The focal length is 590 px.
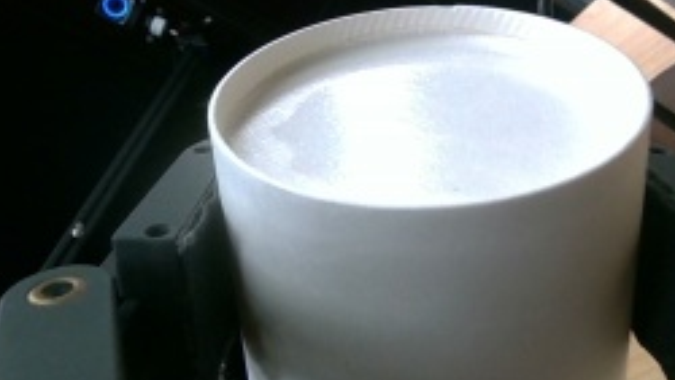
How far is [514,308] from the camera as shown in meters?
0.067

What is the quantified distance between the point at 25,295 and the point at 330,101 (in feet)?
0.145

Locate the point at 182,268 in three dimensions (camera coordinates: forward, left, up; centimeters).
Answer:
(7.1, 1.8, -0.9)

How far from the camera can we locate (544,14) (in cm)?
22.8

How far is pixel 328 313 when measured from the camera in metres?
0.070

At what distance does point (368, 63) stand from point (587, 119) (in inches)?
1.33

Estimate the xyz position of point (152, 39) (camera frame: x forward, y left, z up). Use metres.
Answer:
(1.343, 0.420, 0.346)

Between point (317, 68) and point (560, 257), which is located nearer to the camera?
point (560, 257)

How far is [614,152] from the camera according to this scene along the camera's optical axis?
6.4 cm

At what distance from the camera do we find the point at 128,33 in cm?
133.5

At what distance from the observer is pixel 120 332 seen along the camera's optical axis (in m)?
0.065

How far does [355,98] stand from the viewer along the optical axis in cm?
8.3

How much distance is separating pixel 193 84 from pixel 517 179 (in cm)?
138.6

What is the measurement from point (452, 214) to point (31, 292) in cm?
4.9

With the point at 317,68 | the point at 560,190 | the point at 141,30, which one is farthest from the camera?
the point at 141,30

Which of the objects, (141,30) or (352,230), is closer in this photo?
(352,230)

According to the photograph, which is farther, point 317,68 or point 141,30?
point 141,30

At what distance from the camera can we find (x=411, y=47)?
9.2 cm

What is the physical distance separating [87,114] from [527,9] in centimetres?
110.8

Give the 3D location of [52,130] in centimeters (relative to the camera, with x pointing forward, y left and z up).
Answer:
(132.4, 62.5, 13.3)

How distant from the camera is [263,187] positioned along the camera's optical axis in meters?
0.067

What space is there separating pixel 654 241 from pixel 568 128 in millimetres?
23

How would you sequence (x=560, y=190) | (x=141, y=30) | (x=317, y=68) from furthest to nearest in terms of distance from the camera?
(x=141, y=30) > (x=317, y=68) > (x=560, y=190)
